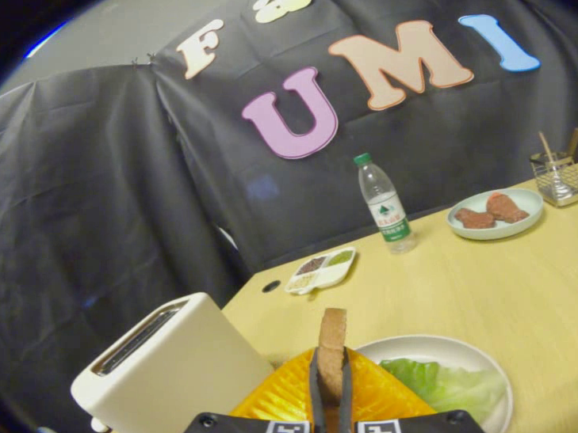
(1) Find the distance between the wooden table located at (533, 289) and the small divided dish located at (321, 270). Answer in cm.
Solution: 43.4 cm
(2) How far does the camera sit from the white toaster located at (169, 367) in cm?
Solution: 17.9 cm
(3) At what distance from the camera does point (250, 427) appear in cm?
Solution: 5.3 cm
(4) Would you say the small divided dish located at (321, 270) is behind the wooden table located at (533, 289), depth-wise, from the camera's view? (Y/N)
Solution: Y
